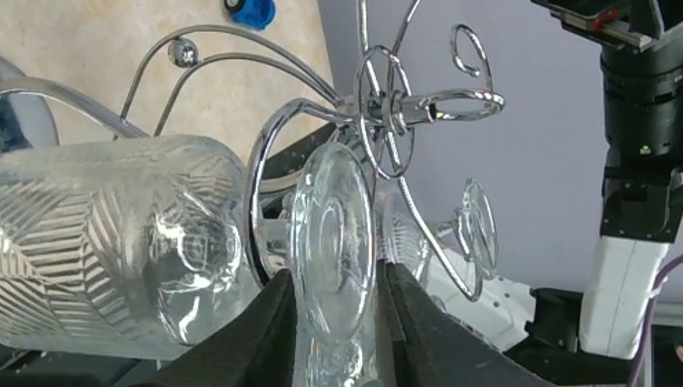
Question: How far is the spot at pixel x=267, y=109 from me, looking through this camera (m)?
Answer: That's 0.732 m.

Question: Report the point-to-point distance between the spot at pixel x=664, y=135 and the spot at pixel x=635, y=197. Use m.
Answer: Best guess: 0.055 m.

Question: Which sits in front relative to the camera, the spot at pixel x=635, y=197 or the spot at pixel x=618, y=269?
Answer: The spot at pixel x=635, y=197, I think.

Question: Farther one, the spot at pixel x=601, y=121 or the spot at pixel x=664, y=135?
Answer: The spot at pixel x=601, y=121 is the farther one.

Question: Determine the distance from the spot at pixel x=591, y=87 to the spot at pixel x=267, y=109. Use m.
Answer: Estimated: 0.433 m.

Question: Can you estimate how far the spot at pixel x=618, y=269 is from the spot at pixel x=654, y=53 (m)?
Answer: 0.217 m or so.

